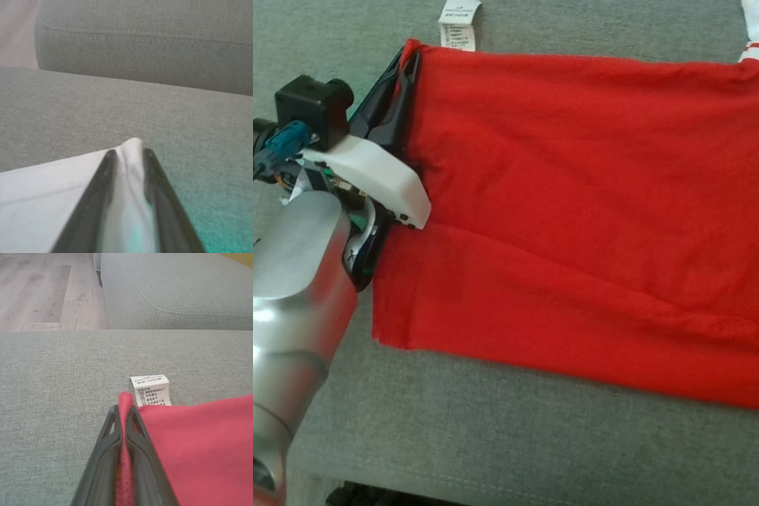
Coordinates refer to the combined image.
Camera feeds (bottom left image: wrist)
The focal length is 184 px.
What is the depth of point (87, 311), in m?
1.066
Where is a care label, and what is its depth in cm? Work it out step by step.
Location: (150, 389)
Edges: (134, 392), (168, 389)
Span in the image = √((168 - 134)² + (392 - 389)²) = 34 px
True span ≈ 2.7 cm
Depth = focal length · true span / span in the image = 184 · 2.7 / 34 = 14.6 cm
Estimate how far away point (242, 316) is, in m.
0.397
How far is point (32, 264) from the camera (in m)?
1.674
